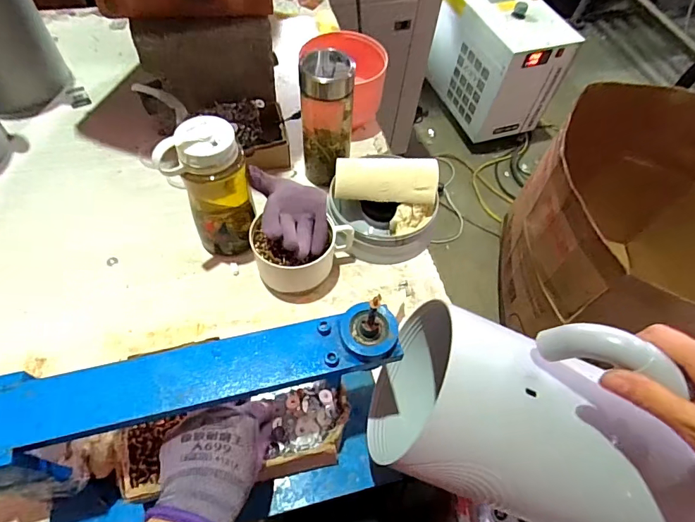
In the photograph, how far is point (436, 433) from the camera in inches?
13.02

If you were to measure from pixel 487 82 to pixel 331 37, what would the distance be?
3.110ft

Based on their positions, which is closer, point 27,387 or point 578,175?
point 27,387

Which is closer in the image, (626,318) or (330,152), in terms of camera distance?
(330,152)

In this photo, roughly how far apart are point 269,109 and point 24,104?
413 mm

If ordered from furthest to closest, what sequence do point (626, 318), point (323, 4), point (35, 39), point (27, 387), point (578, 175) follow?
point (578, 175)
point (323, 4)
point (626, 318)
point (35, 39)
point (27, 387)

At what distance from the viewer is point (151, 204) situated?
660 millimetres

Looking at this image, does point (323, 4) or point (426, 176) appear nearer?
point (426, 176)

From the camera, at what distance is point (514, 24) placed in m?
1.462

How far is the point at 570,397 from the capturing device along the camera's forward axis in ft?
1.140

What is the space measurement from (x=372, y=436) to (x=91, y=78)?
0.811m

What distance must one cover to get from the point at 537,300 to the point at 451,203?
63.5 cm

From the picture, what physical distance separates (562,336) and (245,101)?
56.2 centimetres

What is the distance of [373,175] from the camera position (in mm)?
591

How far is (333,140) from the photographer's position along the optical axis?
634 mm

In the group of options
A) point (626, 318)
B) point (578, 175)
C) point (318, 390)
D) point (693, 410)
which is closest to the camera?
point (693, 410)

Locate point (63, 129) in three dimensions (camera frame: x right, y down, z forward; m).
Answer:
(-0.480, -0.222, 0.729)

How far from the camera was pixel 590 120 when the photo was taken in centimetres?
147.0

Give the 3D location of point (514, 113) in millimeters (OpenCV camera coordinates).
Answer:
(635, -560, 1646)

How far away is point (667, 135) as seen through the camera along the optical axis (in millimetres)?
1261

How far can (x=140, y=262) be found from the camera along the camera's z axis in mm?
606

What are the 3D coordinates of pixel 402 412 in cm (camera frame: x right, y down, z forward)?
(6.1, 16.6, 47.3)

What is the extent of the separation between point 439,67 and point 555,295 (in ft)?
3.867
